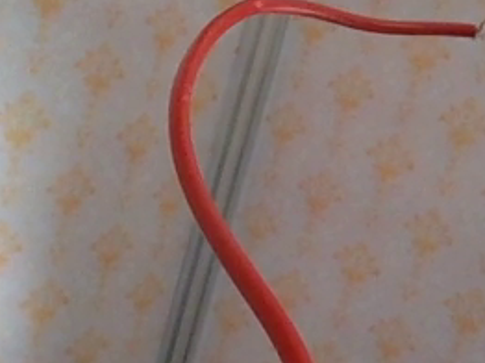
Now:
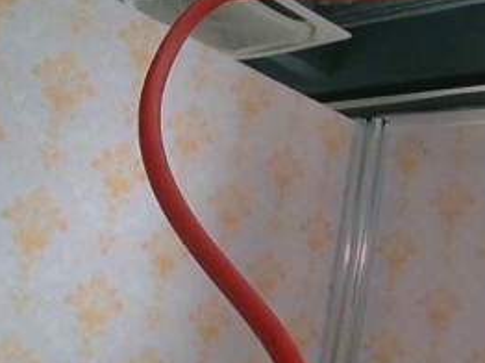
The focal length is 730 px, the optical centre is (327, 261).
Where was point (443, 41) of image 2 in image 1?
out of view
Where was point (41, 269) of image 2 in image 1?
out of view
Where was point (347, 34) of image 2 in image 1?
out of view
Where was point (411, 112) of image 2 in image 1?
out of view
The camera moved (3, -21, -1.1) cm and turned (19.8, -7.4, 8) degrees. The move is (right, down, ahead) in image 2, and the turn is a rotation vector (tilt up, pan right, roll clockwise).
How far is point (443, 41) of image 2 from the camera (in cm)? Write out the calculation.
In image 1: out of view, so can't triangulate
Depth ≈ 353.9 cm
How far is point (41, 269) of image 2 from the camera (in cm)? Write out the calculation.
In image 1: out of view, so can't triangulate
Depth ≈ 62.9 cm
